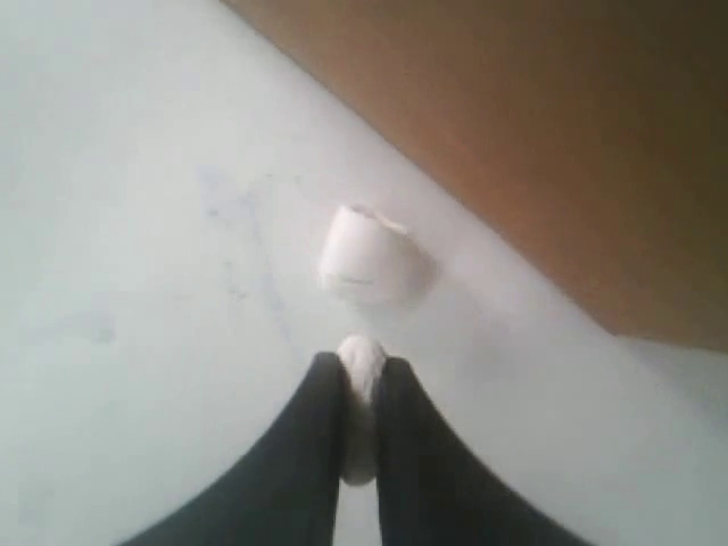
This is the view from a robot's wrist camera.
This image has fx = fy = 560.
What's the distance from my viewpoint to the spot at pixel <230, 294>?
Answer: About 19 centimetres
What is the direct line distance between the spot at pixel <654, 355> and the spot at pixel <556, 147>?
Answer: About 11 centimetres
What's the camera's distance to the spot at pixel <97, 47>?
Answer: About 21 centimetres
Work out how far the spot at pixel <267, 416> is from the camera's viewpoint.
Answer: About 18 centimetres
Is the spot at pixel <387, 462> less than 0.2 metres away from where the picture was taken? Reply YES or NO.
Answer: YES
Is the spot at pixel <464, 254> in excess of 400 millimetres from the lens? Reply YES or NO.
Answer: NO
